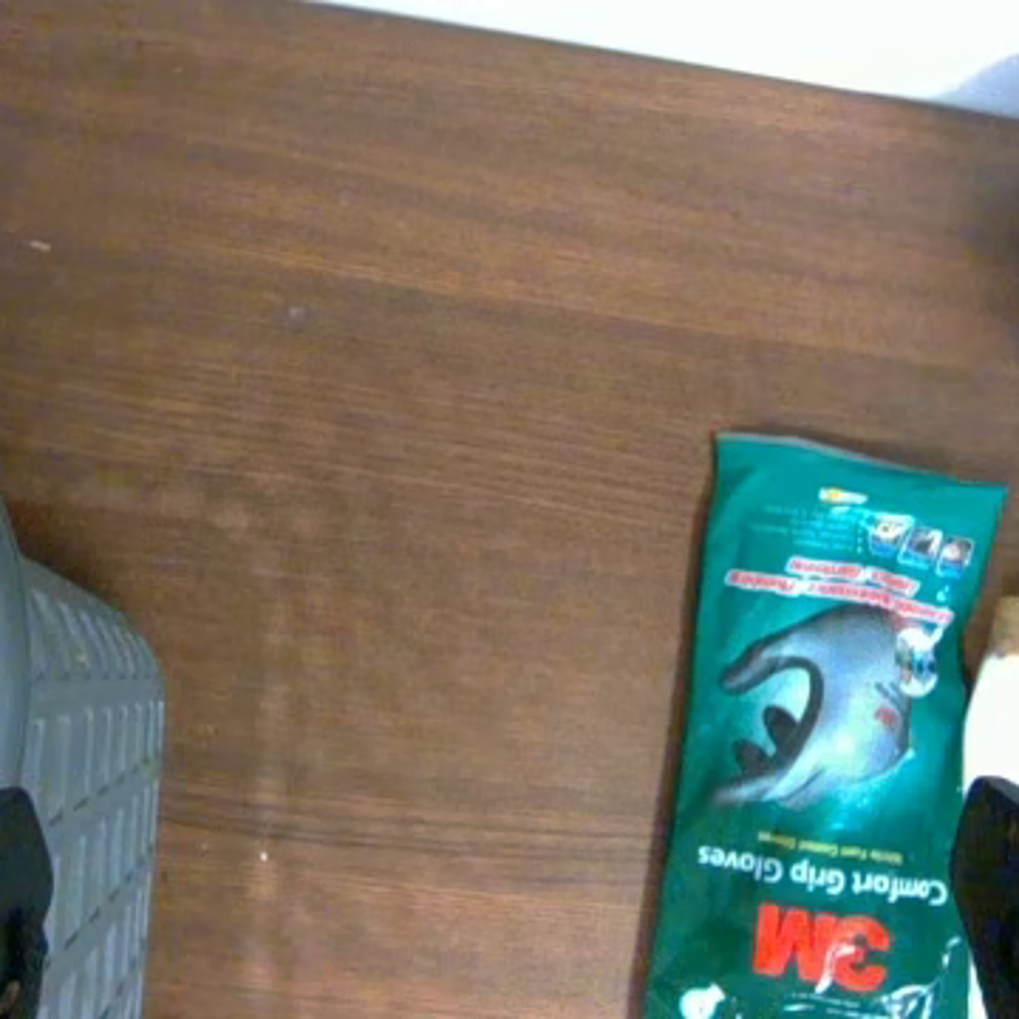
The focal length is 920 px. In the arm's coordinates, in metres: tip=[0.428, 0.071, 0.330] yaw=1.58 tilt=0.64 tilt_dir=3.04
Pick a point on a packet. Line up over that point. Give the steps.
Packet: pixel (808, 929)
Where the gripper would land: (442, 714)
Gap right in the picture ≈ 0.163 m
Gap up in the picture ≈ -0.092 m
Picture right, in the arm's axes = (cos(yaw), sin(yaw)) = (cos(1.58), sin(1.58)) = (-0.009, 1.000)
Picture up, in the arm's axes = (-sin(yaw), cos(yaw)) = (-1.000, -0.009)
Move = gap right * picture right + gap up * picture up = 0.163 * (-0.009, 1.000) + (-0.092) * (-1.000, -0.009) = (0.091, 0.164) m
Target = tip + move = (0.428, 0.071) + (0.091, 0.164) = (0.519, 0.235) m
Length of the move = sqrt(0.091^2 + 0.164^2) = 0.188 m
Lined up before the move (within 0.02 m)? 0.188 >= 0.02, so no
